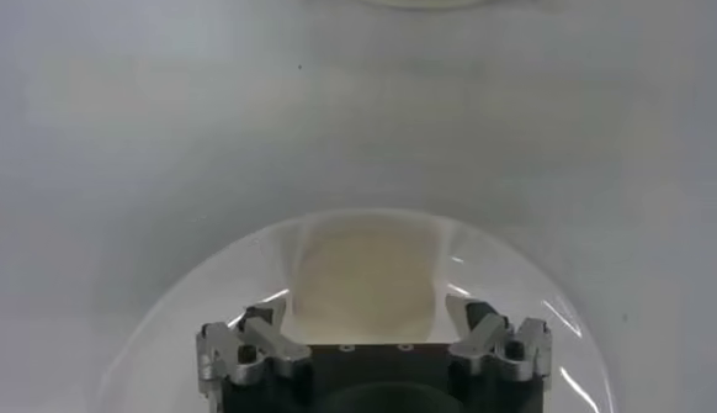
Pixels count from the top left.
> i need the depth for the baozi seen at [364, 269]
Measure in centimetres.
24.0 centimetres
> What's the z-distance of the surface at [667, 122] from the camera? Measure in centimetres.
27.1 centimetres
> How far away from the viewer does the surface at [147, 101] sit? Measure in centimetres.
23.0 centimetres
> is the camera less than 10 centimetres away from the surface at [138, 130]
no
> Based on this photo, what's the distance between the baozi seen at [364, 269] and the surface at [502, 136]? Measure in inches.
4.7 inches
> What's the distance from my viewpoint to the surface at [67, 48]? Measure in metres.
0.224 metres
